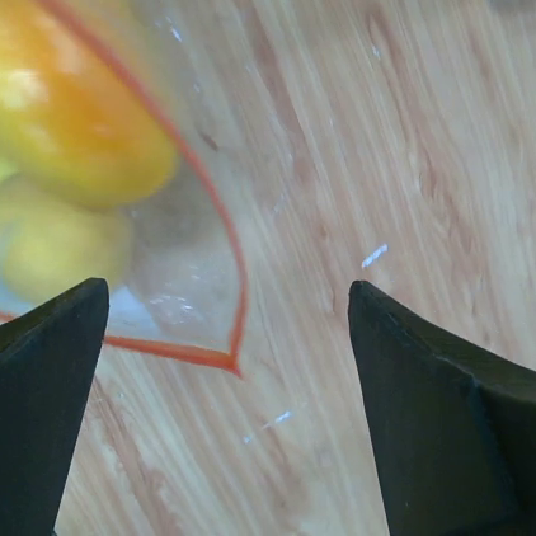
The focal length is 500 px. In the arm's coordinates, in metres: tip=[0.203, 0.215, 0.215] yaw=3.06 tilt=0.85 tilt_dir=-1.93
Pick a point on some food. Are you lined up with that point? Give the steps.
Food: pixel (46, 244)
Spot straight below the gripper: (153, 240)
Offset right in the image ≈ -0.056 m
Offset up in the image ≈ 0.010 m
Image right, in the arm's axes = (cos(yaw), sin(yaw)) = (cos(3.06), sin(3.06)) = (-0.997, 0.082)
Image up, in the arm's axes = (-sin(yaw), cos(yaw)) = (-0.082, -0.997)
Move = offset right · image right + offset up · image up = -0.056 · (-0.997, 0.082) + 0.010 · (-0.082, -0.997) = (0.055, -0.015) m
Target = tip + move = (0.203, 0.215) + (0.055, -0.015) = (0.258, 0.200) m
Distance to move = √(0.055² + (-0.015)²) = 0.057 m
Lined up (within 0.02 m)? 0.057 ≥ 0.02, so no
